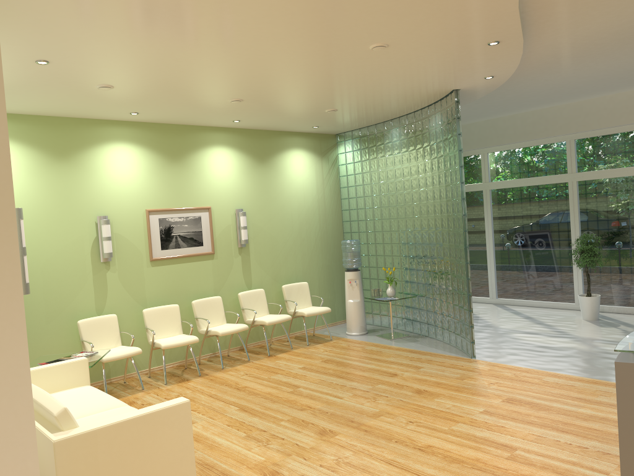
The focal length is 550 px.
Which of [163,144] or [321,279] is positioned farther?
[321,279]

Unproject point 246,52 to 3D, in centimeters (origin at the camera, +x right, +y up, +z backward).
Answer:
(-60, 159, -470)

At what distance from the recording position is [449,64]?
558 centimetres

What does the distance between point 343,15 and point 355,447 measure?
3.37 metres

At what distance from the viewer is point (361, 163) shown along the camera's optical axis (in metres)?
9.31

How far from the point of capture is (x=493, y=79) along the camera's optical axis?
250 inches

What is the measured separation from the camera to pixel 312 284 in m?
9.30

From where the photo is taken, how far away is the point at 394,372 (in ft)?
21.4

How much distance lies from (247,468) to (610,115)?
778 centimetres

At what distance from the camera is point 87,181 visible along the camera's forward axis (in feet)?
22.5

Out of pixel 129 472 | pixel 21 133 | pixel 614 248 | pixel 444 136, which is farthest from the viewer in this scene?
pixel 614 248

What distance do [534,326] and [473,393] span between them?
330 centimetres

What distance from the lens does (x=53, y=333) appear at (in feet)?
21.6

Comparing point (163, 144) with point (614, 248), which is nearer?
point (163, 144)

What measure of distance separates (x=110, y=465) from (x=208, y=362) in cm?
436

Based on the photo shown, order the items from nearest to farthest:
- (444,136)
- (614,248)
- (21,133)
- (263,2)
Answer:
(263,2), (21,133), (444,136), (614,248)

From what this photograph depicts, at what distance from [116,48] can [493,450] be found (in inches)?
170

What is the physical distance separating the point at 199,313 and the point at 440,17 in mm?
5087

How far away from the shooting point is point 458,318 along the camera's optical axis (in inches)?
288

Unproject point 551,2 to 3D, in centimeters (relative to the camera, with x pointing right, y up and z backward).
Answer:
(190, 191, -446)

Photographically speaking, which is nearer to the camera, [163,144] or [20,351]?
[20,351]

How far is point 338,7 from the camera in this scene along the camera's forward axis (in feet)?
12.6

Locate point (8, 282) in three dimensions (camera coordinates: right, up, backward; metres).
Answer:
(-1.47, -0.21, -2.61)
